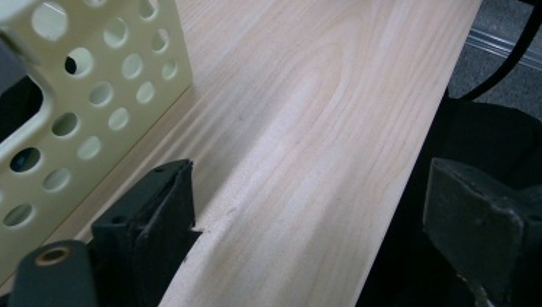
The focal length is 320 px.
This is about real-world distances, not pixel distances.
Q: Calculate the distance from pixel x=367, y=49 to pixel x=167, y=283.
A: ~15.4 cm
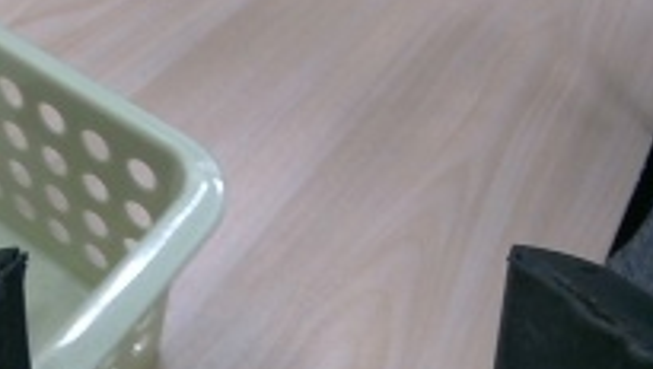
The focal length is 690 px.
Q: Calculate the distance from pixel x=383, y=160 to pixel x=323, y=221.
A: ~4.6 cm
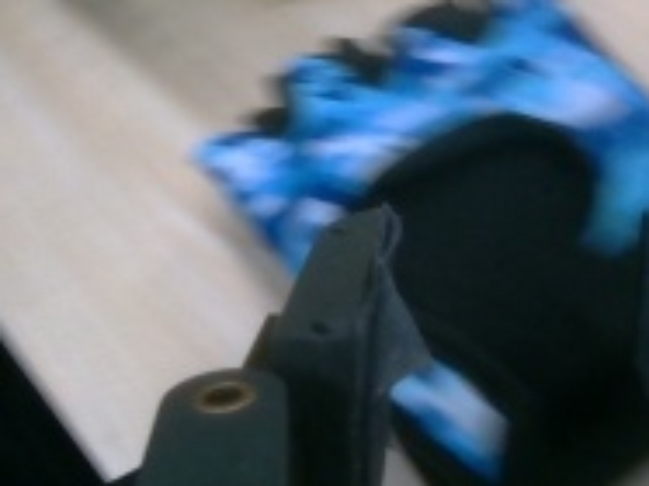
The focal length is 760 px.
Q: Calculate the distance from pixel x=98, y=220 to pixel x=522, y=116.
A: ~11.3 cm
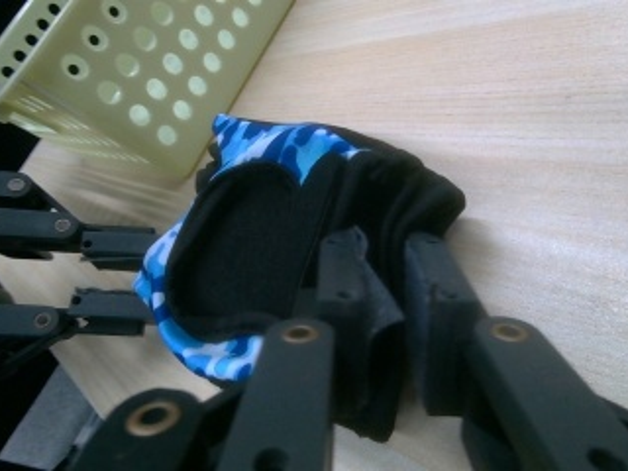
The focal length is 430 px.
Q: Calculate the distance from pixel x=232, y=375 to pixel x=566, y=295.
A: ~7.7 cm
